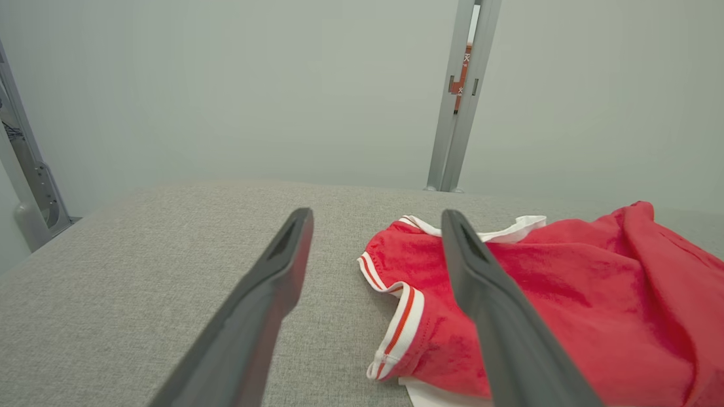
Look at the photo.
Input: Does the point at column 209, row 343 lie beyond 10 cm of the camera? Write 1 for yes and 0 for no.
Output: 0
